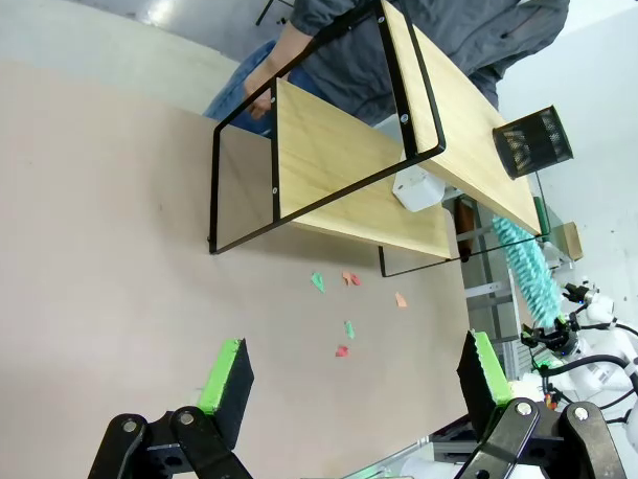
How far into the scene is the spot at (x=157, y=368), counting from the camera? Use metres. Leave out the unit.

0.424

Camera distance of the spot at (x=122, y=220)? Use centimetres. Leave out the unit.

44.2

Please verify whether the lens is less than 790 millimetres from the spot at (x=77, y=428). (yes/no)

Yes.

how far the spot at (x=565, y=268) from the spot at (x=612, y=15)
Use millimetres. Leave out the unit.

1944

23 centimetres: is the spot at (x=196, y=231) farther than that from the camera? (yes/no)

Yes.

